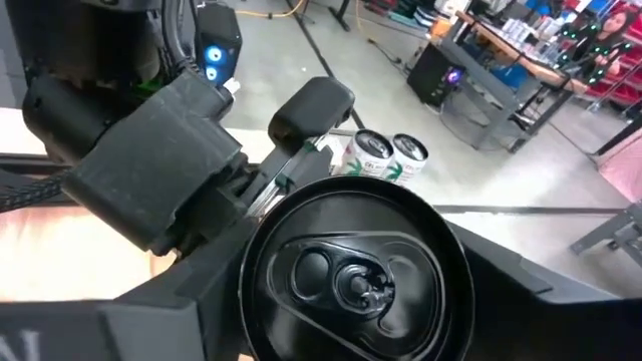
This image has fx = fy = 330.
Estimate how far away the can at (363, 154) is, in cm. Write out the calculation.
Real size ≈ 5.5 cm
Endpoints: (346, 149), (388, 163)
Apparent size = sqrt((388 - 346)^2 + (163 - 149)^2) = 44 px
Distance from the camera = focal length * real size / apparent size = 330 * 5.5 / 44 = 41.2 cm
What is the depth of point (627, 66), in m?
4.808
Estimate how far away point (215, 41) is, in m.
1.682
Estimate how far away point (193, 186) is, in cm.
11.4
